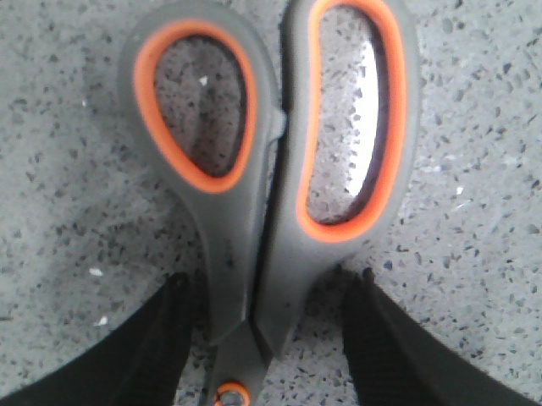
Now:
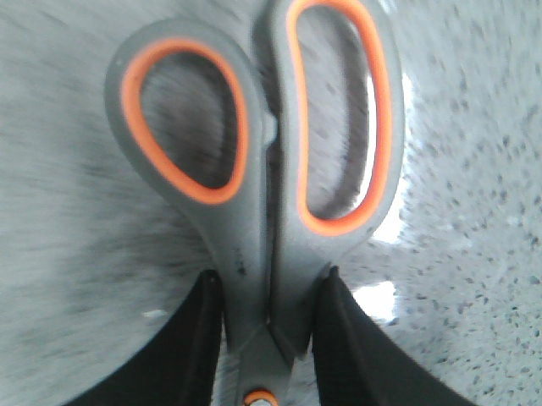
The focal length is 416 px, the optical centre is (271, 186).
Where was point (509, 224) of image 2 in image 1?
[507, 165]
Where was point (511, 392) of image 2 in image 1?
[503, 355]
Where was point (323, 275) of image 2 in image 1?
moved
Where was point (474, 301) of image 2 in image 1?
[464, 254]
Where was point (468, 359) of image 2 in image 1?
[455, 319]
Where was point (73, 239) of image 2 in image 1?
[1, 186]
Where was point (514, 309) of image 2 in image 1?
[509, 262]
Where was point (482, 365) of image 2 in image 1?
[471, 325]
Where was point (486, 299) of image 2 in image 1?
[478, 252]
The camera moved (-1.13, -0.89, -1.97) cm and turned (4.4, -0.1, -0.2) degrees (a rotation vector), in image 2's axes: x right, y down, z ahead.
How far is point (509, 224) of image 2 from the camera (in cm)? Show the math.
Match in image 1: (507, 165)
Lens distortion: small
Without the rotation = (507, 165) rotated by (-4.4, 0.1, 0.2) degrees = (508, 198)
Shift in y = 198 − 224 = -26 px
Pixels from centre = 198 − 186 = 12 px
Depth = (focal length × move down − pixels from centre × move ahead) ÷ shift = (416 × (-0.89) − 12 × (-1.97)) ÷ (-26) = (-370.24 − (-23.64)) ÷ (-26) = -346.6 ÷ (-26) = 13.3 cm
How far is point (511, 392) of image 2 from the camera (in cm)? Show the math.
Match in image 1: (503, 355)
Lens distortion: small
Without the rotation = (503, 355) rotated by (-4.4, 0.1, 0.2) degrees = (512, 395)
Shift in y = 395 − 392 = 3 px, too small to triangulate
Depth ≈ 14.5 cm
